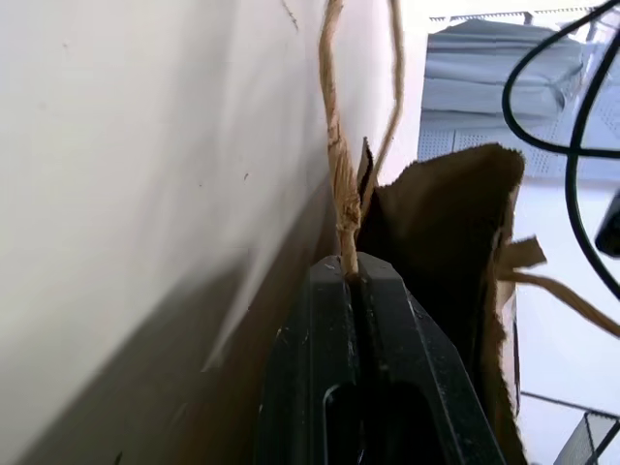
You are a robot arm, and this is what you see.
Query: what depth is pixel (149, 223) at
Result: 7.0 centimeters
Query: what depth is pixel (213, 285) at
Result: 9.2 centimeters
Query: what depth is pixel (225, 15) at
Result: 8.3 centimeters
Query: what depth is pixel (137, 147) at
Result: 6.5 centimeters
Query: what depth is pixel (186, 243) at
Result: 8.0 centimeters
Query: what depth is pixel (161, 205) at
Result: 7.2 centimeters
Query: does pixel (359, 429) exceed 8.8 centimeters in distance from the camera
Result: no
Query: What distance is there between pixel (161, 205) and pixel (359, 429)?
Result: 5.3 centimeters
